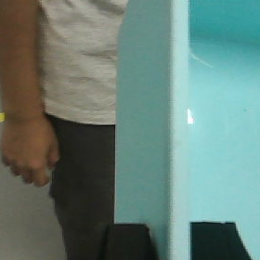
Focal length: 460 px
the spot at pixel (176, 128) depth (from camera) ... 10 cm
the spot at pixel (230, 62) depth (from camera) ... 24 cm
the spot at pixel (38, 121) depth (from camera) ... 74 cm
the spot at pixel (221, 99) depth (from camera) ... 24 cm
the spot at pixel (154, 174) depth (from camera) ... 12 cm
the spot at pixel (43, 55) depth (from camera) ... 70 cm
